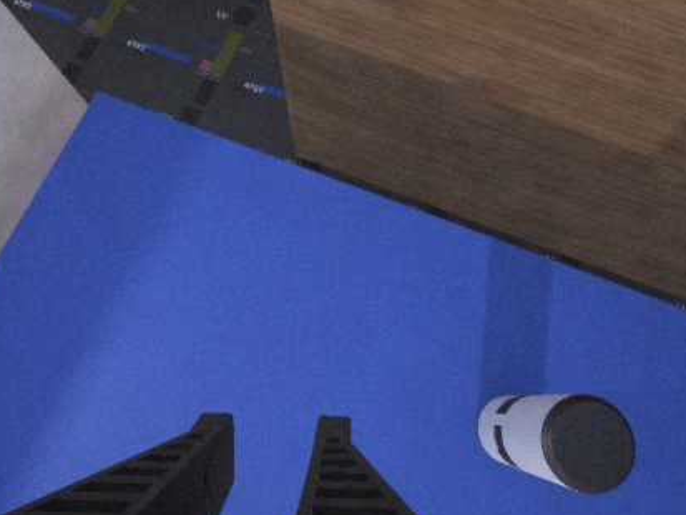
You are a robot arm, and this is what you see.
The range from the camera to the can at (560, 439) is 263 millimetres.
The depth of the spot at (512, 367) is 405 millimetres.
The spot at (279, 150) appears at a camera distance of 1295 millimetres.
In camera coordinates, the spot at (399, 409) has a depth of 394 millimetres.
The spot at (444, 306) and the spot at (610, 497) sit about 198 millimetres from each other.
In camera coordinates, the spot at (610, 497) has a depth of 377 millimetres.
